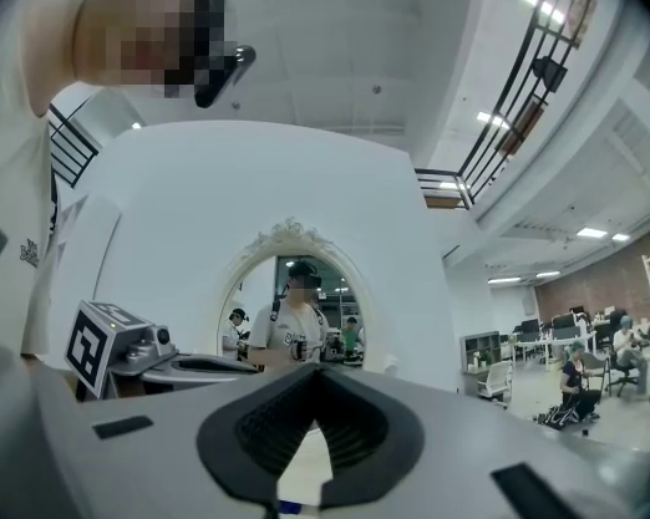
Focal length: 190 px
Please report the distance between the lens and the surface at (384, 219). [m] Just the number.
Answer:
0.639
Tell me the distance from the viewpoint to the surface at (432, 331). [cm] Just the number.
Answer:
50.1
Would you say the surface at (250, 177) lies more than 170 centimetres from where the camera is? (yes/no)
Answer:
No.
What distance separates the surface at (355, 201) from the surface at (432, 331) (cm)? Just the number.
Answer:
50.5
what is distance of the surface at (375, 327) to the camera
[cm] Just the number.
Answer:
48.6
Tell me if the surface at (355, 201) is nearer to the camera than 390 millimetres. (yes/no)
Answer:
No.
